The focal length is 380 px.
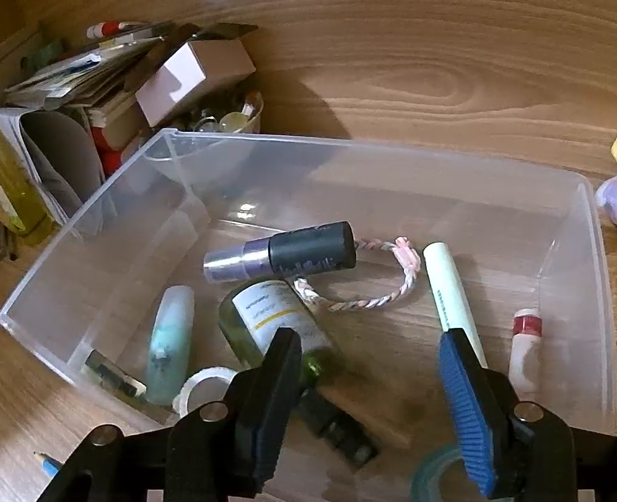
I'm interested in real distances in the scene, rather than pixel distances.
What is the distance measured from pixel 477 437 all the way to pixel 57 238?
0.21 metres

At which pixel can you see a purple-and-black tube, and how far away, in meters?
(282, 256), 0.207 meters

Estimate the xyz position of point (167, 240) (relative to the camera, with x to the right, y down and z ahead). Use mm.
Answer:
(-99, -7, 255)

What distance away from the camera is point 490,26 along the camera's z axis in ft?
0.68

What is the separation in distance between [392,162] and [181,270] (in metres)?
0.16

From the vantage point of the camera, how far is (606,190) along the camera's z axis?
165 mm

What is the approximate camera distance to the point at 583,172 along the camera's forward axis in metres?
0.25

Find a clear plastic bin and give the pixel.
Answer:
(375, 150)

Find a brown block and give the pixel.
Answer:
(375, 408)

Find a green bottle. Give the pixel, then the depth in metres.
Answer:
(269, 318), 0.159 metres

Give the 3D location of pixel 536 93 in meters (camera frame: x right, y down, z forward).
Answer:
(0.162, -0.116, 0.224)

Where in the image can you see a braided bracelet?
(368,281)

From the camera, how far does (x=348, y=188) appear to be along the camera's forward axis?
0.682 ft

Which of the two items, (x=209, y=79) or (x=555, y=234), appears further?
(x=209, y=79)

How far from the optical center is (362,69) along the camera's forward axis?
0.27 m

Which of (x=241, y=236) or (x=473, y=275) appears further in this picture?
(x=241, y=236)

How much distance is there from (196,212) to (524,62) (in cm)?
26.0

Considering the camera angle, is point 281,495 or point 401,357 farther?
point 401,357

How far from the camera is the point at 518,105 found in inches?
9.34

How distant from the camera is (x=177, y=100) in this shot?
0.26 metres

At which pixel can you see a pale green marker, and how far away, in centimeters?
(452, 293), 18.3 centimeters

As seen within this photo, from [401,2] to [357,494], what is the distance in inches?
11.54

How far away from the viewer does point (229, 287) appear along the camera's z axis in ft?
0.78
